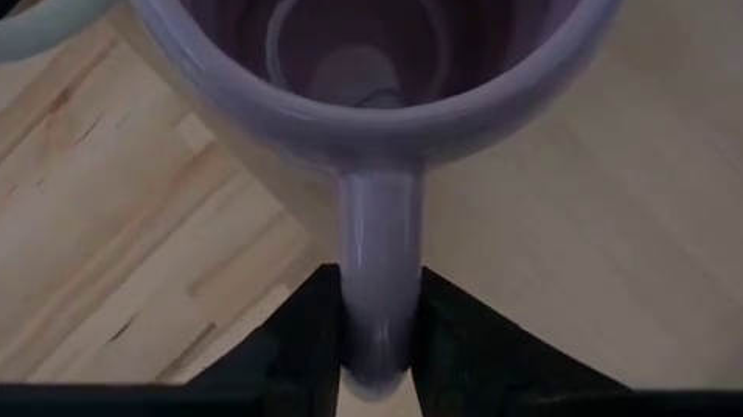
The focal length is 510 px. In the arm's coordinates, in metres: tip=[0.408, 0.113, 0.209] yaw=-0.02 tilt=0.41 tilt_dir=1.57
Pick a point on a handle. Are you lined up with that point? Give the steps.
Handle: at (380, 190)
Spot straight below the gripper: (379, 294)
Gap right in the picture ≈ -0.002 m
Gap up in the picture ≈ 0.020 m
Picture right, in the arm's axes = (cos(yaw), sin(yaw)) = (cos(-0.02), sin(-0.02)) = (1.000, -0.020)
Picture up, in the arm's axes = (-sin(yaw), cos(yaw)) = (0.020, 1.000)
Move = gap right × picture right + gap up × picture up = -0.002 × (1.000, -0.020) + 0.020 × (0.020, 1.000) = (-0.002, 0.020) m
New position = tip + move = (0.408, 0.113) + (-0.002, 0.020) = (0.406, 0.133) m
Length of the move = √((-0.002)² + 0.020²) = 0.02010 m
Lined up (within 0.02 m)? 0.02010 ≥ 0.02, so no
